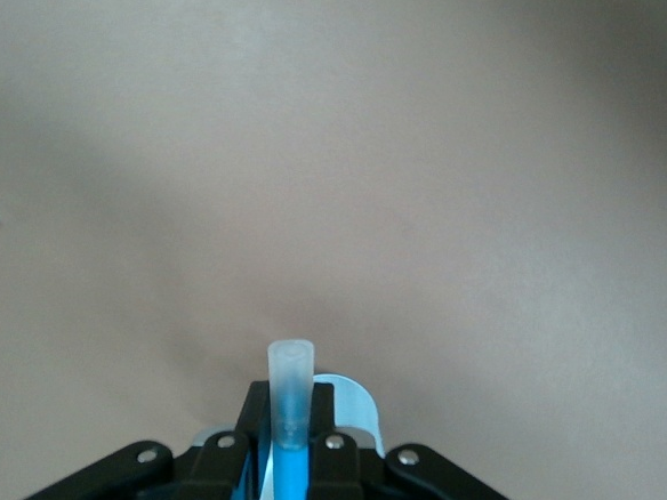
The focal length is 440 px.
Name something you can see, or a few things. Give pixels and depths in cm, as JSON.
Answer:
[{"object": "blue marker", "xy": [291, 432], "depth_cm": 14.3}]

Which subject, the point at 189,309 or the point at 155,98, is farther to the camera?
the point at 189,309

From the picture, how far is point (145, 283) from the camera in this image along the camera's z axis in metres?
0.345

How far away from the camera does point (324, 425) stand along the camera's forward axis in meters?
0.128

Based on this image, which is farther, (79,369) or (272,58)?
(79,369)

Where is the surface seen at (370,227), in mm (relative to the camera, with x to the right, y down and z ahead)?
(28, -17, 341)

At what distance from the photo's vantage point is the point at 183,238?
34.0 cm

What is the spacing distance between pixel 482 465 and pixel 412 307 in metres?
0.150

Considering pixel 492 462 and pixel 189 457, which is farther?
pixel 492 462

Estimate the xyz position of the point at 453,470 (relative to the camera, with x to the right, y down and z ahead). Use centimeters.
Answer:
(2.9, 5.3, 10.6)

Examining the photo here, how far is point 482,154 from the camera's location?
1.096 ft

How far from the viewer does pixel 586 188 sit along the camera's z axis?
1.111 ft

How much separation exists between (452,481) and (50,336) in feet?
1.173

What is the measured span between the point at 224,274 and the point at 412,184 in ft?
0.528

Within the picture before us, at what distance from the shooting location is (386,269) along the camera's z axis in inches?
13.61

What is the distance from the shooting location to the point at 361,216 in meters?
0.339

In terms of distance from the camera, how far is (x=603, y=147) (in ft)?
1.097

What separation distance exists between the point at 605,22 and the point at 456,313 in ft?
0.785
